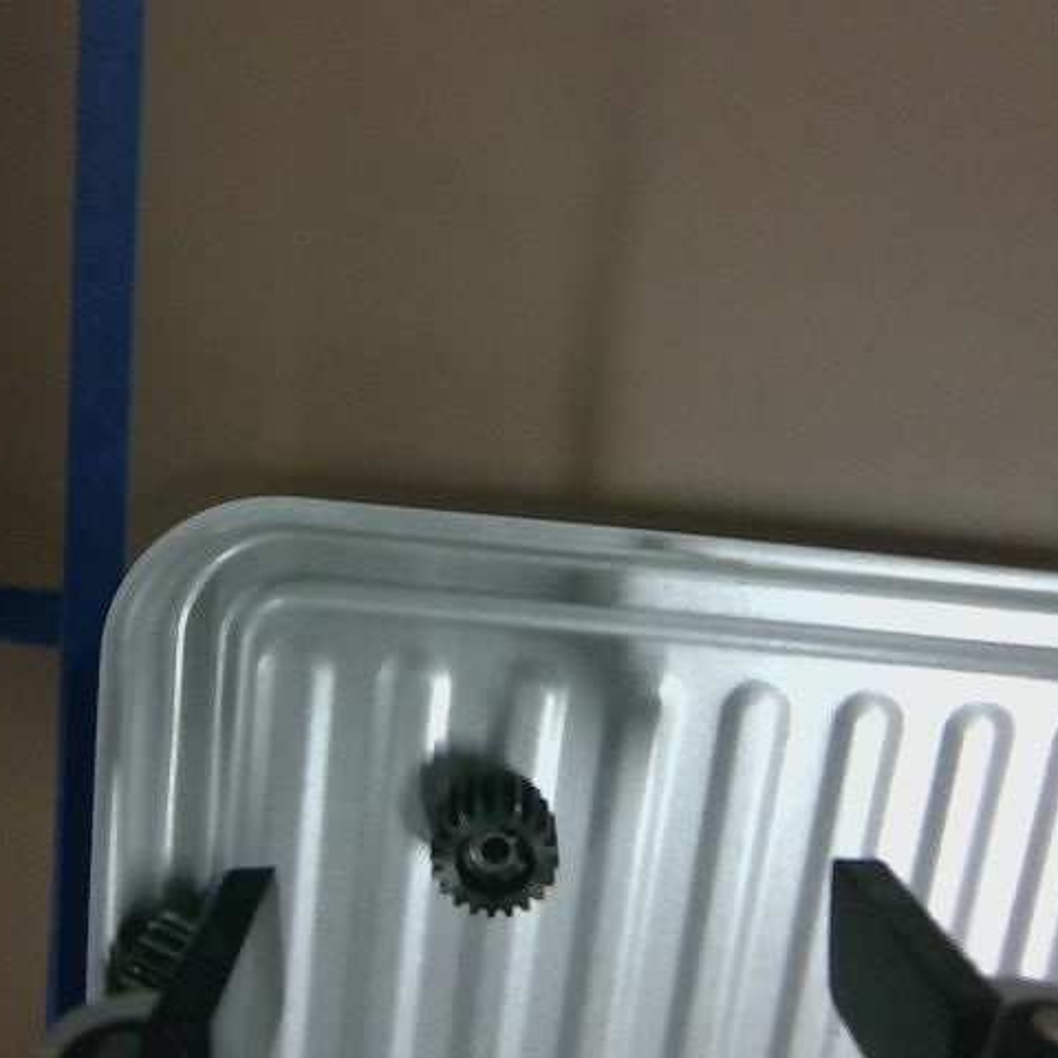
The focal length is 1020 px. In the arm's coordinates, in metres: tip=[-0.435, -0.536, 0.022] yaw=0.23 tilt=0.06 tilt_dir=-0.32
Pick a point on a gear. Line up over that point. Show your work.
Gear: pixel (492, 825)
Where the gripper would land: (542, 868)
Error right in the image: about -0.009 m
Error up in the image: about 0.007 m
Image right, in the arm's axes = (cos(yaw), sin(yaw)) = (cos(0.23), sin(0.23)) = (0.974, 0.228)
Image up, in the arm's axes = (-sin(yaw), cos(yaw)) = (-0.228, 0.974)
Move = error right * image right + error up * image up = -0.009 * (0.974, 0.228) + 0.007 * (-0.228, 0.974) = (-0.010, 0.005) m
Goal = tip + move = (-0.435, -0.536) + (-0.010, 0.005) = (-0.445, -0.531) m
Distance to move = sqrt((-0.010)^2 + 0.005^2) = 0.011 m
Lined up to begin with (within 0.02 m)? 0.011 < 0.02, so yes
